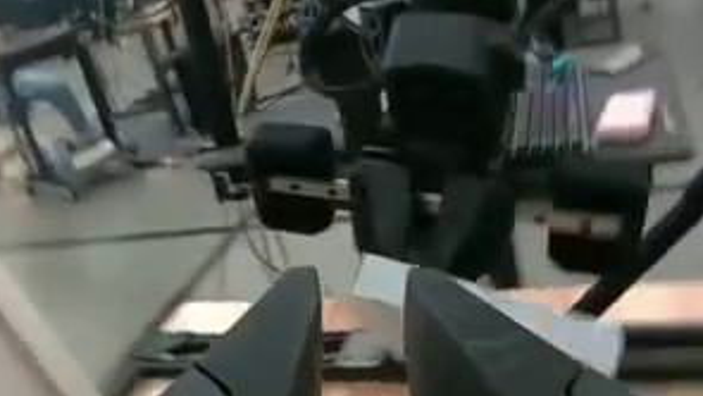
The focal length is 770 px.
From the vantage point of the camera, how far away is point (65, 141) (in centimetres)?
416.3

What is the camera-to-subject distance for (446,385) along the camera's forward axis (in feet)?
0.277

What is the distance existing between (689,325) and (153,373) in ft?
2.096

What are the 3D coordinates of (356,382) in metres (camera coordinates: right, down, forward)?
(0.003, 0.216, 0.918)

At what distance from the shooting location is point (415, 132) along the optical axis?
0.380 meters

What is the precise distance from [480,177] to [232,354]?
1.015 feet

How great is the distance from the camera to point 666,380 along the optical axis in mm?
761

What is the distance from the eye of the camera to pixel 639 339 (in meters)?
0.757

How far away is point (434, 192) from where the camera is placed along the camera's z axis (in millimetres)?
382

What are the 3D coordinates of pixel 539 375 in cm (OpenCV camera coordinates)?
(1.7, 1.7, 7.5)

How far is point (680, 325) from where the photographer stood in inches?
29.34

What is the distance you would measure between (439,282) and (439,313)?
1.1 centimetres

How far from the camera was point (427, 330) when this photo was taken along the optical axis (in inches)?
3.59

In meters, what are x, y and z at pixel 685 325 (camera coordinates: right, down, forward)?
(0.307, 0.118, 0.744)

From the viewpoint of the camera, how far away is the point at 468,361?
0.078 m
